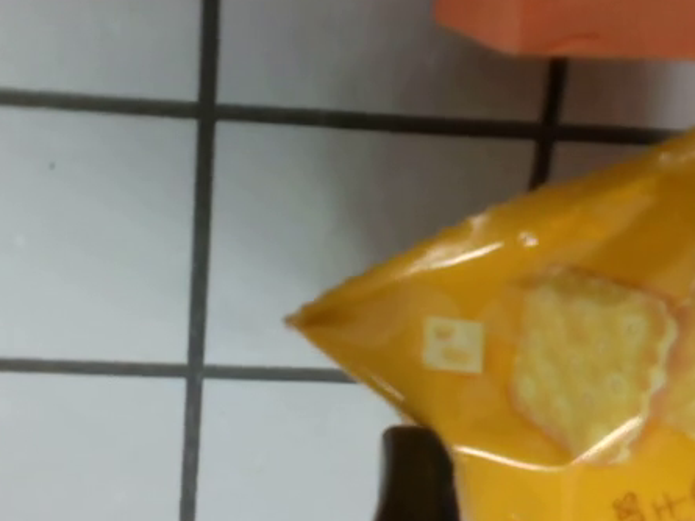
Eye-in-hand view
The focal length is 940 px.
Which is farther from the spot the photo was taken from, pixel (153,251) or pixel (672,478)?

pixel (153,251)

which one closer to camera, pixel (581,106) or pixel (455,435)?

pixel (455,435)

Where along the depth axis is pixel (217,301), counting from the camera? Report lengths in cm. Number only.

14.3

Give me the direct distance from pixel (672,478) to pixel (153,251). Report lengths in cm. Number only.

7.6

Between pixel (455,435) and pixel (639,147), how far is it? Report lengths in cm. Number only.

5.7

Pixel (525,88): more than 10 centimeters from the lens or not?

yes

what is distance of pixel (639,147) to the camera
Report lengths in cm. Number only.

14.6

